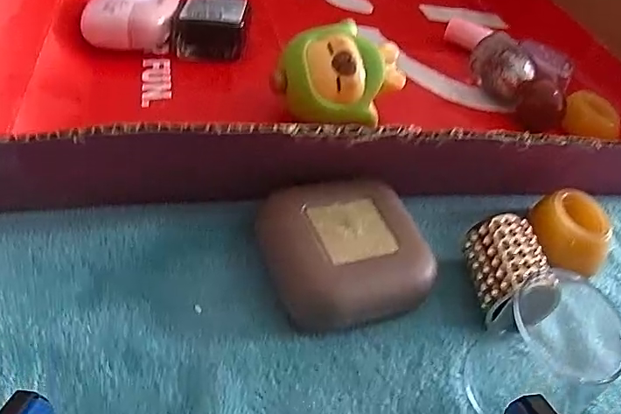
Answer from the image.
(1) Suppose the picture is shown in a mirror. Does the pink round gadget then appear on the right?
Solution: yes
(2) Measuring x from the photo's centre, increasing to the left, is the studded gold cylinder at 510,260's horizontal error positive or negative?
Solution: negative
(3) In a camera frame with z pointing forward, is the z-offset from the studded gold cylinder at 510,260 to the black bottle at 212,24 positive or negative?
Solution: positive
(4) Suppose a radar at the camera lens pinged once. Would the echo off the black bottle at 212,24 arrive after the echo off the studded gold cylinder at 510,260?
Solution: yes
